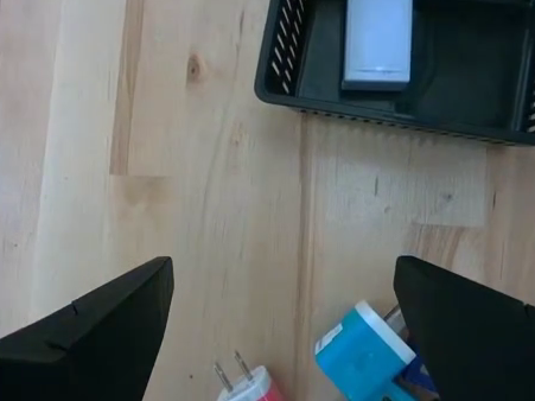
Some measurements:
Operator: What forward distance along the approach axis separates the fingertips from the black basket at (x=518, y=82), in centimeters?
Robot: Estimated 12.7 cm.
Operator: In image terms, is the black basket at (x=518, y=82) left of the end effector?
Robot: no
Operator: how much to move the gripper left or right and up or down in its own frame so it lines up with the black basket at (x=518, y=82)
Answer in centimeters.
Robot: The gripper should go 13.8 cm to the right and 4.6 cm up.
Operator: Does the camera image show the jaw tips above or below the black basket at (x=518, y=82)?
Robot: The jaw tips appear below the black basket at (x=518, y=82) in the camera image.
